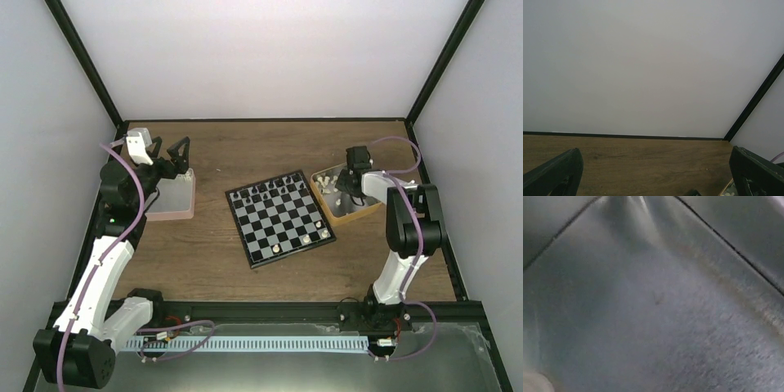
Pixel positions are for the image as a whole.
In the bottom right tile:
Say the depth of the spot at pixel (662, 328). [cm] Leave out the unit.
11.0
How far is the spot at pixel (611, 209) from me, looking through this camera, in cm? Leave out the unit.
11.8
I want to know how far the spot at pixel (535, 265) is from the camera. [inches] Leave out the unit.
4.6
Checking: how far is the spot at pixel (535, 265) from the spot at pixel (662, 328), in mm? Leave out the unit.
41
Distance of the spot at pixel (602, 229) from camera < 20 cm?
Yes
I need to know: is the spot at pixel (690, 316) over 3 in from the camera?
Yes
